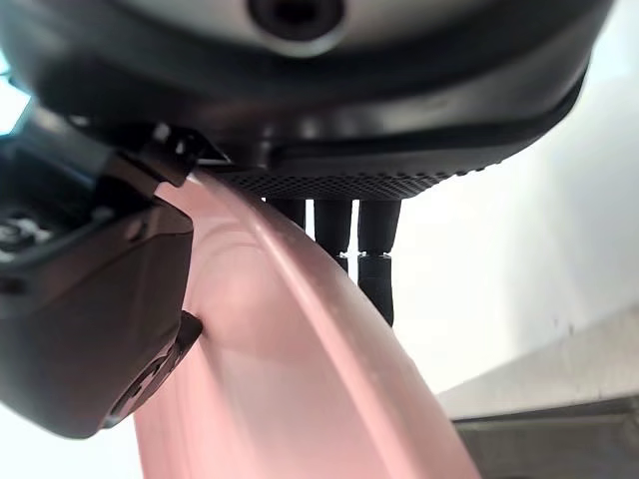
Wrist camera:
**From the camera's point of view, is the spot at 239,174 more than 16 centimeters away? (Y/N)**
N.

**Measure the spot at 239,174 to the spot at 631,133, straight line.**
Roughly 14 centimeters.

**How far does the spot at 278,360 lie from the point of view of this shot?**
Roughly 10 centimeters.

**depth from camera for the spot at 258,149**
Roughly 6 centimeters.

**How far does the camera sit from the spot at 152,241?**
Roughly 7 centimeters.

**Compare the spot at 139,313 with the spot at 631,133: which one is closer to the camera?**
The spot at 139,313.

